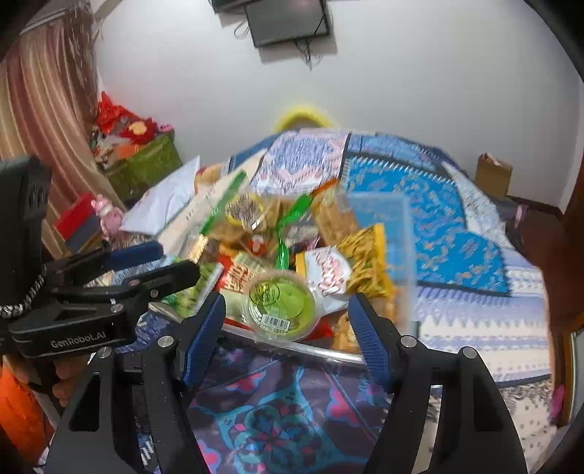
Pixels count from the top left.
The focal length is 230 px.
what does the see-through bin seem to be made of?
plastic
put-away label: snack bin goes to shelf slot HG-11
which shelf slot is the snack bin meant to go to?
slot HG-11
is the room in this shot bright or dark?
bright
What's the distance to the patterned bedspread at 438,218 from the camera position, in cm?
27.6
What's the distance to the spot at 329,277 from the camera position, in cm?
16.9
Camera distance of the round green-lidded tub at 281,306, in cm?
15.8
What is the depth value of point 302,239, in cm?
22.3
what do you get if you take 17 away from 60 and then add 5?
it's 48
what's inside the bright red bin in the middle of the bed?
the bin is actually clear, and it's filled with snack-like packets and a round tub.
